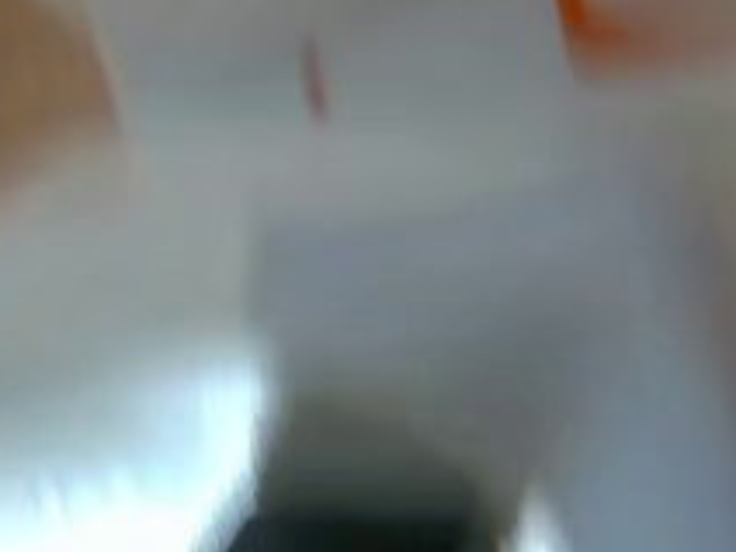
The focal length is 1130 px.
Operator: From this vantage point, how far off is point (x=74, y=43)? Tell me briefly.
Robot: Depth: 131 millimeters.
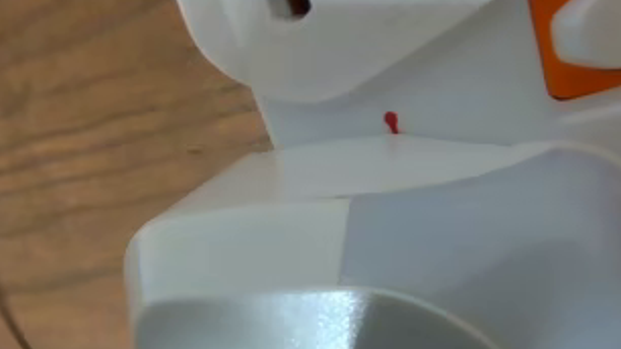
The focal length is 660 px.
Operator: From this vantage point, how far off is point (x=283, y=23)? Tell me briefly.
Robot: Depth: 91 millimeters.
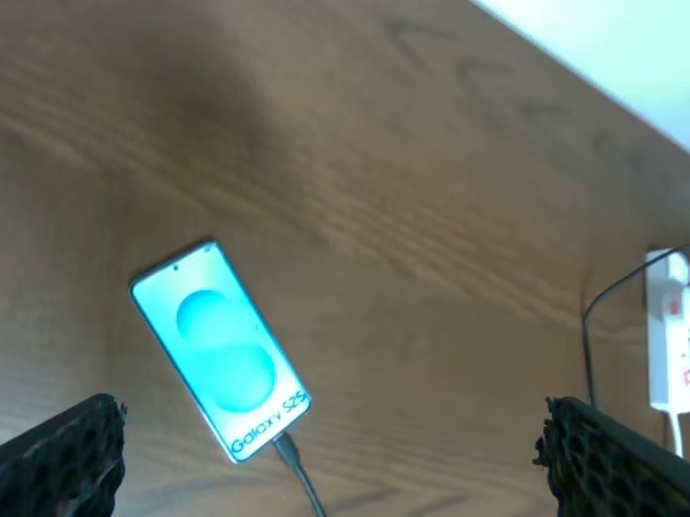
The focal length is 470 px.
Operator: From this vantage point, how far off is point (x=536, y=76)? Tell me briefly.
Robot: Depth: 582 millimeters.
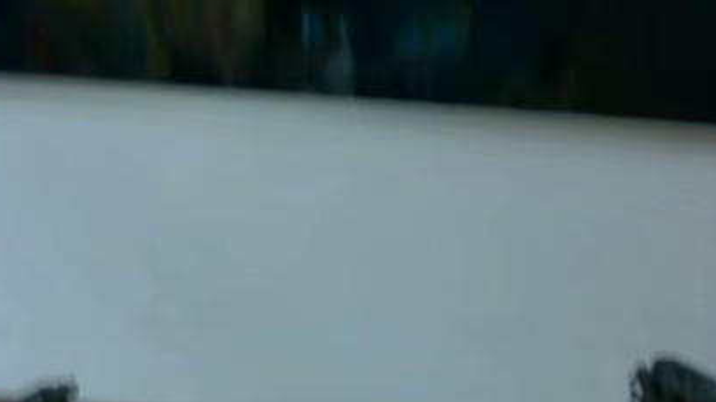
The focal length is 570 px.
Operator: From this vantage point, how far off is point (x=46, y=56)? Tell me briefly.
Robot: Depth: 581 millimeters.
